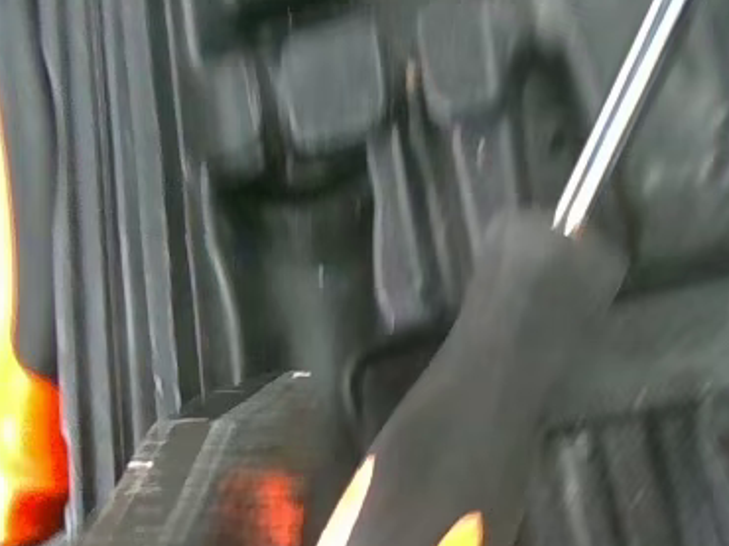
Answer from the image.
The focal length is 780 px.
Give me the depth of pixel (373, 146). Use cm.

12.9 cm.

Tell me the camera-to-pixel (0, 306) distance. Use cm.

13.5 cm.

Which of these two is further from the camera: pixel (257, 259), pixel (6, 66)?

Pixel (6, 66).

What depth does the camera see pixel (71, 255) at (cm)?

13.3 cm.

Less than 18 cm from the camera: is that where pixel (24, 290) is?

Yes.

